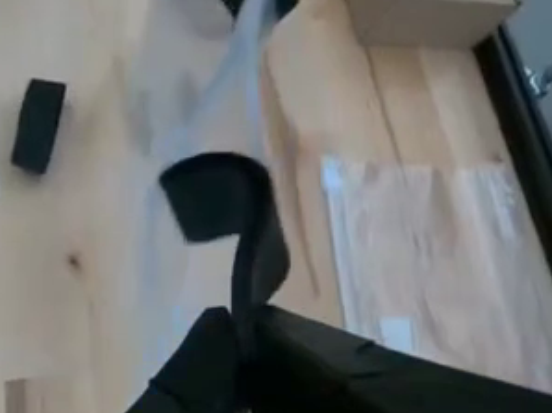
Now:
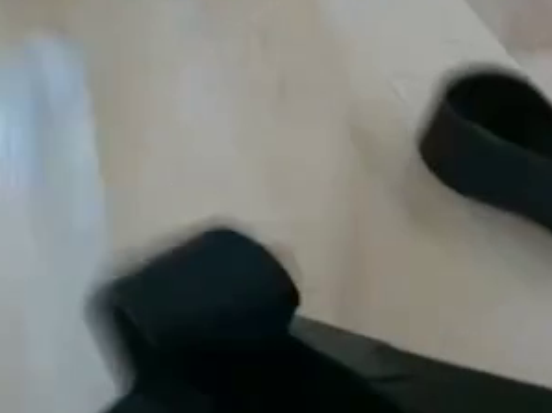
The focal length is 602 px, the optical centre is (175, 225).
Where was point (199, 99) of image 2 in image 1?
[49, 29]
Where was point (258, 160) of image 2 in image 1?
[68, 65]
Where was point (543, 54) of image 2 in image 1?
[215, 45]
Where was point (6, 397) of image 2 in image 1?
out of view
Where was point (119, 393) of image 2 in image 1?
on the gripper
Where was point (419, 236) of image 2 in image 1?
[124, 112]
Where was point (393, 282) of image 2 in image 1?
[106, 127]
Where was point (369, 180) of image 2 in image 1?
[113, 85]
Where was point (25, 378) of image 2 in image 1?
out of view
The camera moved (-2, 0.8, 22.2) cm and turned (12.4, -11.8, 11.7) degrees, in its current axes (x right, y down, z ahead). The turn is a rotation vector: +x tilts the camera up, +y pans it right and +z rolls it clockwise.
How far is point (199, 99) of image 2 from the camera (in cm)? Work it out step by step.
Match in image 1: (49, 29)
Lens distortion: small
Corrected for the turn = (49, 29) rotated by (-12.4, 11.8, -11.7) degrees = (155, 183)
Parallax in y = 183 - 99 = 84 px
Pixels from centre = 183 - 225 = -42 px
Depth = (focal length × move down - pixels from centre × move ahead) / parallax = (602 × 0.8 - (-42) × 22.2) / 84 = (481.6 - (-932.4)) / 84 = 1414 / 84 = 16.8 cm
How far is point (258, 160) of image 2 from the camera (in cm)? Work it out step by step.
Match in image 1: (68, 65)
Lens distortion: small
Corrected for the turn = (68, 65) rotated by (-12.4, 11.8, -11.7) degrees = (178, 211)
Parallax in x = 178 - 258 = -80 px
Pixels from centre = 178 - 175 = 3 px
Depth = (focal length × move right - pixels from centre × move ahead) / parallax = (602 × (-2) - 3 × 22.2) / (-80) = (-1204 - 66.6) / (-80) = -1270.6 / (-80) = 15.9 cm
